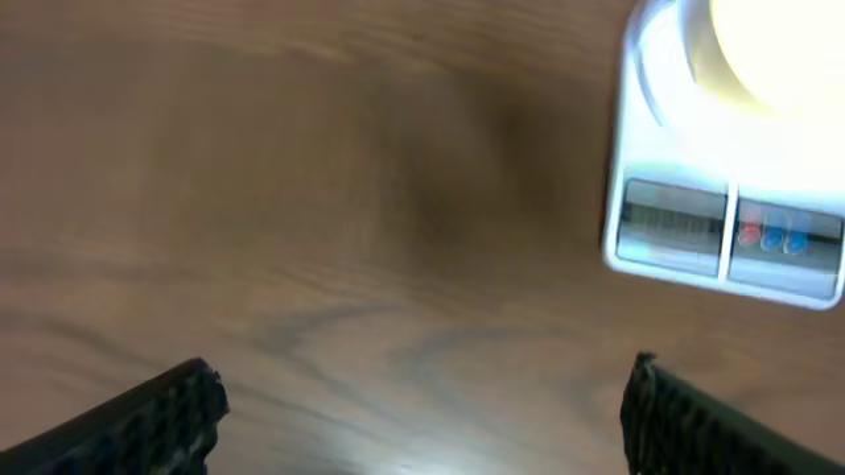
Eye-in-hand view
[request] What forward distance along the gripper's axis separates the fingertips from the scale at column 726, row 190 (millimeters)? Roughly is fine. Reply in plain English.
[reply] 195 mm in the pointing direction.
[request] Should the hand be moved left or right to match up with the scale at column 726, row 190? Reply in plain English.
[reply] Right, that's it.
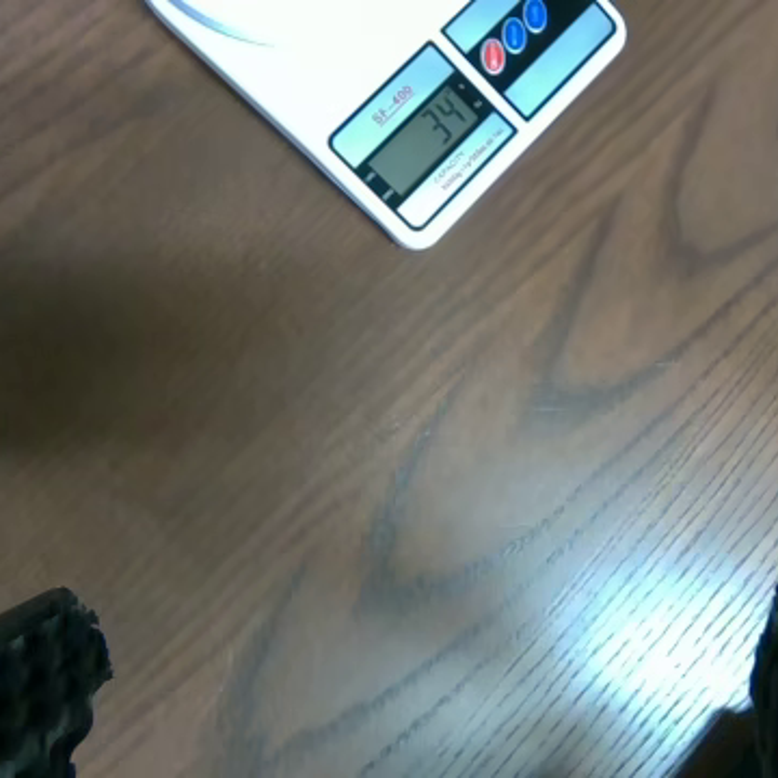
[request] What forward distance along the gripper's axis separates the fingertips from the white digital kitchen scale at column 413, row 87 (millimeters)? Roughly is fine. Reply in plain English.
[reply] 262 mm in the pointing direction.
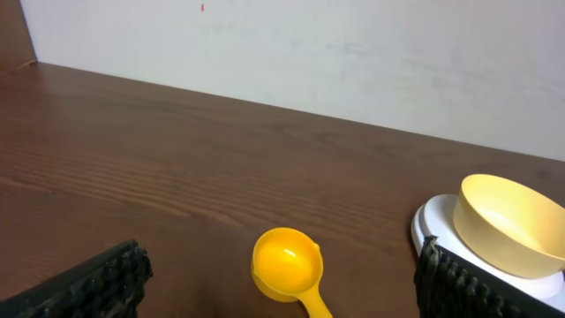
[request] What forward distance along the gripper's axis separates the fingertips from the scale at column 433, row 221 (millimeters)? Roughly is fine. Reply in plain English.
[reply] 193 mm in the pointing direction.
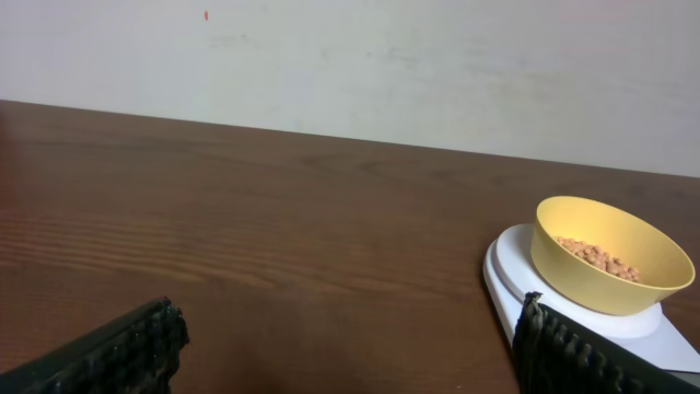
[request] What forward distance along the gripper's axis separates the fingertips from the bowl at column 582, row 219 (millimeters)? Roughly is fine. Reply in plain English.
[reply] 228 mm in the pointing direction.
